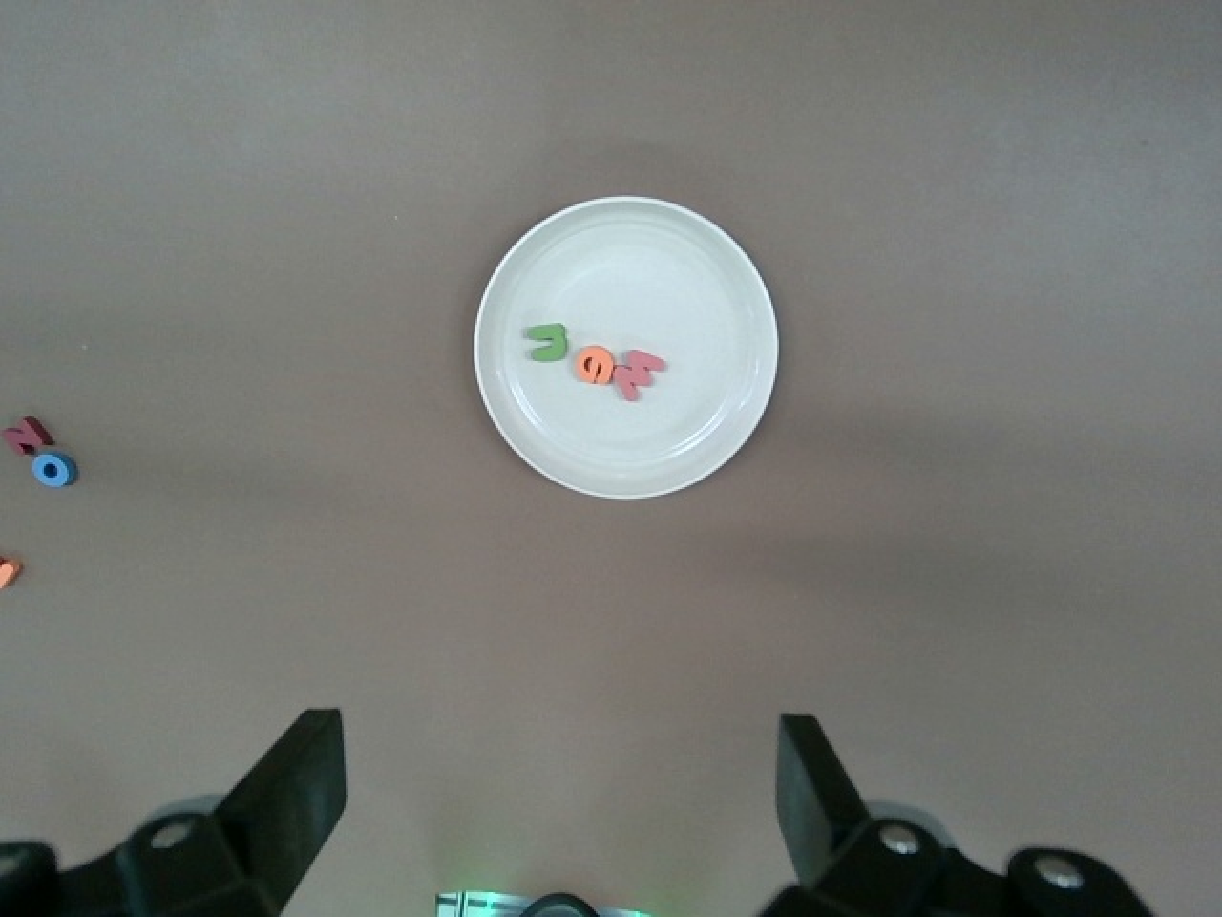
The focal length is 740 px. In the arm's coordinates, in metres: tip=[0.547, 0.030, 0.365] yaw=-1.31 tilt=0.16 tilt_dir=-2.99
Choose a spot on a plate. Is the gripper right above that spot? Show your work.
Plate: pixel (634, 272)
Where the gripper would land: (604, 403)
Offset right in the picture ≈ 0.022 m
Offset up in the picture ≈ 0.088 m
Picture right, in the arm's axes = (cos(yaw), sin(yaw)) = (cos(-1.31), sin(-1.31)) = (0.258, -0.966)
Picture up, in the arm's axes = (-sin(yaw), cos(yaw)) = (0.966, 0.258)
Move = offset right × picture right + offset up × picture up = 0.022 × (0.258, -0.966) + 0.088 × (0.966, 0.258) = (0.091, 0.001) m
Goal = tip + move = (0.547, 0.030) + (0.091, 0.001) = (0.638, 0.031) m
Distance to move = √(0.091² + 0.001²) = 0.091 m
Lined up (within 0.02 m)? 0.091 ≥ 0.02, so no
